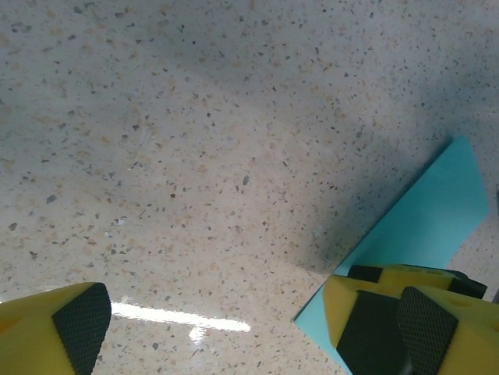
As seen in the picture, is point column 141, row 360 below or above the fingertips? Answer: In the picture, point column 141, row 360 is below the fingertips.
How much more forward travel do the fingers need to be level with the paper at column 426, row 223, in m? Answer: 0.141 metres in the pointing direction.
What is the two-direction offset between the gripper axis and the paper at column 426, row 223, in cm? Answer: Shift 14.0 centimetres to the right and 6.5 centimetres down.
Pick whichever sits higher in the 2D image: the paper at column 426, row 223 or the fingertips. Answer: The paper at column 426, row 223 is higher in the 2D image.
